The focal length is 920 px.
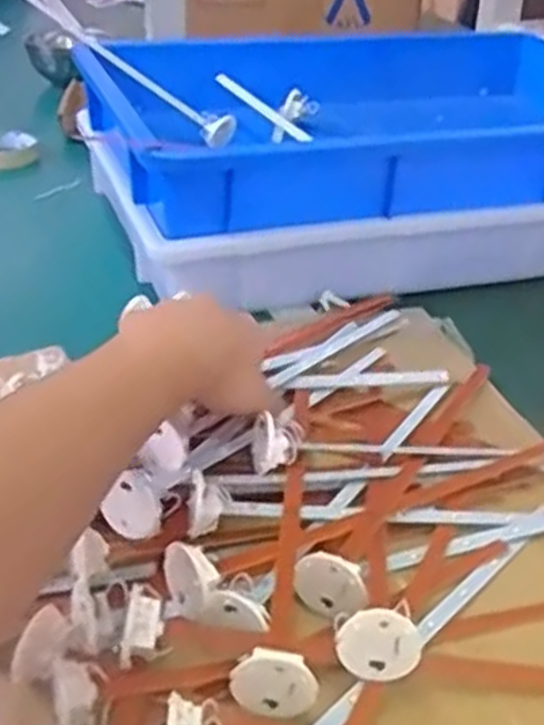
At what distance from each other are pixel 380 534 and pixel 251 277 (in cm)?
29.8

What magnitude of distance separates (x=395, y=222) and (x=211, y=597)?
0.41 meters

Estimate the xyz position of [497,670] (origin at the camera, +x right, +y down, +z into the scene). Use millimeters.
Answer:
(112, 152, 459)

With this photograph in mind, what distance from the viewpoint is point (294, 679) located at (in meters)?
0.41

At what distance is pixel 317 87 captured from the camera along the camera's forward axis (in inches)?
41.50

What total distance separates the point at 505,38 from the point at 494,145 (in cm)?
46.9

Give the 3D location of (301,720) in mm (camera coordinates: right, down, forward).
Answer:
(13, 164, 424)

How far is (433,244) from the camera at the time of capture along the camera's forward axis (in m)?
0.79

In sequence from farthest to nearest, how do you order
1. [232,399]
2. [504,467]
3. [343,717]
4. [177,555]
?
[504,467]
[232,399]
[177,555]
[343,717]

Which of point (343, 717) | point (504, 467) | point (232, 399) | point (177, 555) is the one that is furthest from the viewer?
point (504, 467)

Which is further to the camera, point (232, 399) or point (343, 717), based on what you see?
point (232, 399)

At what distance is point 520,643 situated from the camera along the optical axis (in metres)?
0.48

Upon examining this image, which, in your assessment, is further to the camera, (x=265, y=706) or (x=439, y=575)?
(x=439, y=575)

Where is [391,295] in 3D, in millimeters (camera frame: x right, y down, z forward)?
(106, -60, 812)

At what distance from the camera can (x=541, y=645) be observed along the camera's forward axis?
476 mm

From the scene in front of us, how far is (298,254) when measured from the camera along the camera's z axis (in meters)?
0.75

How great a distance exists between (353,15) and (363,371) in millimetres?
875

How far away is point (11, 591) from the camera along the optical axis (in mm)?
347

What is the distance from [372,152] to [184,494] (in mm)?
332

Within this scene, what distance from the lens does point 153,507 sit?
1.650 feet

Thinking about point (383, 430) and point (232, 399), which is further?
point (383, 430)

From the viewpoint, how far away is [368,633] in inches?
16.95

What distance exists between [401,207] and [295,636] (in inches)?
16.43
